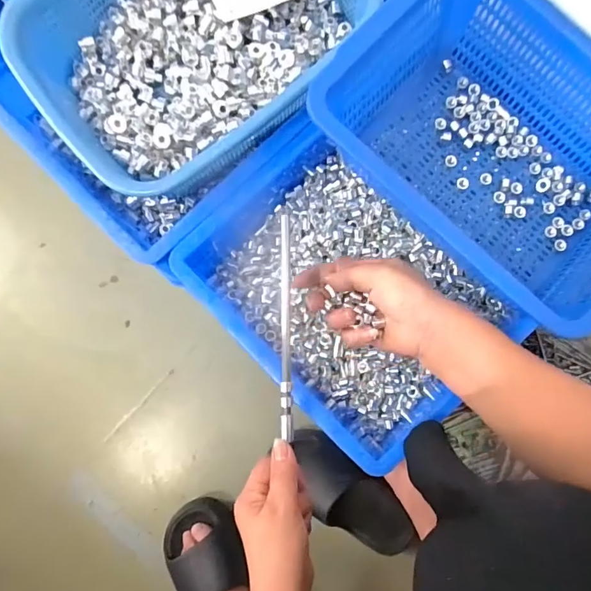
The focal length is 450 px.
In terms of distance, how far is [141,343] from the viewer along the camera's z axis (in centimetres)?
79.0

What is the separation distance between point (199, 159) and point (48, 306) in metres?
0.553

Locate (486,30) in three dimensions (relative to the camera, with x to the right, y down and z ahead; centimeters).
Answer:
(19.0, -25.8, 45.0)

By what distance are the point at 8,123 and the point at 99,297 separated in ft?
1.164

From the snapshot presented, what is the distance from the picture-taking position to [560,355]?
1.888ft

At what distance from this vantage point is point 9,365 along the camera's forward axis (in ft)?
2.863

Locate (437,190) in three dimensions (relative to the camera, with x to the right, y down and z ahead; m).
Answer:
(0.152, -0.110, 0.473)

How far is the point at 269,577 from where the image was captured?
33.1cm

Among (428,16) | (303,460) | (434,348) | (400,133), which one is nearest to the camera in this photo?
(434,348)

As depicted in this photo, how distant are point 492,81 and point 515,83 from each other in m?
0.025

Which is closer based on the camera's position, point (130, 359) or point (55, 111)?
point (55, 111)

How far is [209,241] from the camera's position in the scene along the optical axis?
52.6 centimetres

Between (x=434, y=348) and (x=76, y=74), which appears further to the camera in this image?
(x=76, y=74)

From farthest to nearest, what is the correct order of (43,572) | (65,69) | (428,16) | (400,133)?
1. (43,572)
2. (65,69)
3. (400,133)
4. (428,16)

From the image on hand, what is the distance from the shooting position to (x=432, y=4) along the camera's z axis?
1.410 ft

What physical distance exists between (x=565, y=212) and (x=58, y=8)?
57.2 centimetres

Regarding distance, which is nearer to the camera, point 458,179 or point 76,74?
point 458,179

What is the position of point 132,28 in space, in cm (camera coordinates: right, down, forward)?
(-17.3, -28.5, 53.5)

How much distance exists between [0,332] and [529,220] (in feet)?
3.024

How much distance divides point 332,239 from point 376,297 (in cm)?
12.2

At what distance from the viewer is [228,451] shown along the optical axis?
71.9 cm

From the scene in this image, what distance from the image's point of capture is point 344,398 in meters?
0.464

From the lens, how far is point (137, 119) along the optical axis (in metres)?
0.522
